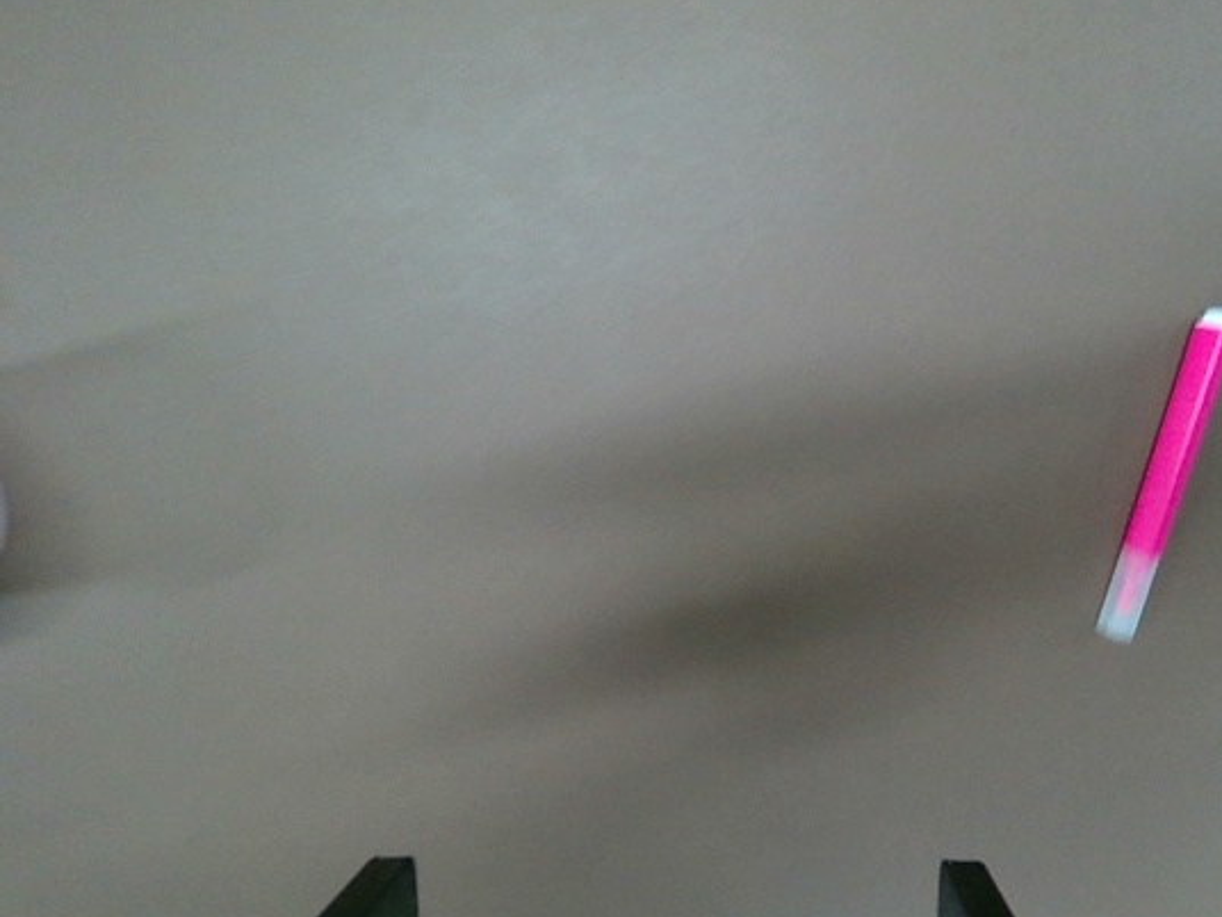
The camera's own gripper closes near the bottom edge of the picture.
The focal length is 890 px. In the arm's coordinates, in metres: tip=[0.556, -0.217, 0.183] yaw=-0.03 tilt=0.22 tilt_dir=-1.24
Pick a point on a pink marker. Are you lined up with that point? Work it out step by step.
Pink marker: pixel (1172, 473)
Spot straight below the gripper: (672, 574)
Offset right in the picture ≈ 0.191 m
Offset up in the picture ≈ 0.035 m
Picture right, in the arm's axes = (cos(yaw), sin(yaw)) = (cos(-0.03), sin(-0.03)) = (1.000, -0.030)
Picture up, in the arm's axes = (-sin(yaw), cos(yaw)) = (0.030, 1.000)
Move = offset right × picture right + offset up × picture up = 0.191 × (1.000, -0.030) + 0.035 × (0.030, 1.000) = (0.192, 0.029) m
Target = tip + move = (0.556, -0.217) + (0.192, 0.029) = (0.748, -0.188) m
Distance to move = √(0.192² + 0.029²) = 0.194 m
Lined up (within 0.02 m)? 0.194 ≥ 0.02, so no
